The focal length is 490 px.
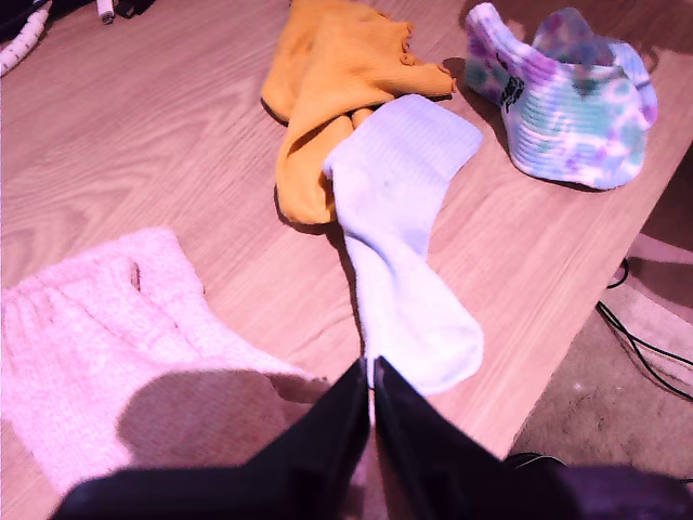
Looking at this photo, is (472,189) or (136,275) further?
(472,189)

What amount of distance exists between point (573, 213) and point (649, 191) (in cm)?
6.5

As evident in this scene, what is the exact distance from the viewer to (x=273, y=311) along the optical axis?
281 mm

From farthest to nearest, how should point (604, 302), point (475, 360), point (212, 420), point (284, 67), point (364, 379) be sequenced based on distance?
point (604, 302), point (284, 67), point (475, 360), point (212, 420), point (364, 379)

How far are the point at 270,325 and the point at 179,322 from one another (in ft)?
0.16

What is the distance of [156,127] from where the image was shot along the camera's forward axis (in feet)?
1.11

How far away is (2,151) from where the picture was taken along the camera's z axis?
319mm

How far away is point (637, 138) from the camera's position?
13.09 inches

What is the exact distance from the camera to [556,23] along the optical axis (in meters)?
0.36

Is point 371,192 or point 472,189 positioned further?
point 472,189

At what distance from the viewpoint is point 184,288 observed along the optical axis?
0.27 m

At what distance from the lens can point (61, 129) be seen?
33.1cm

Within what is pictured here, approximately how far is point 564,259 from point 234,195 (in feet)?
0.71

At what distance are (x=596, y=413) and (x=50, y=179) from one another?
3.736ft

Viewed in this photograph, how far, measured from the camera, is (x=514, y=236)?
322 mm

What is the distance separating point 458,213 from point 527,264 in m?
0.06

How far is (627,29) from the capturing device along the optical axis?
0.45m

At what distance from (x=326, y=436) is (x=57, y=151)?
0.32 metres

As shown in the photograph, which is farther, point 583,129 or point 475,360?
point 583,129

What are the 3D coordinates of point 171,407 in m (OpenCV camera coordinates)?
(-0.081, 0.063, 0.218)

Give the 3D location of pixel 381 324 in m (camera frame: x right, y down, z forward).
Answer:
(0.015, 0.031, 0.256)

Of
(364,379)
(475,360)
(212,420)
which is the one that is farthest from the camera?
(475,360)

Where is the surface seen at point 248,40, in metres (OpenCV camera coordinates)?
(-0.084, -0.180, 0.393)
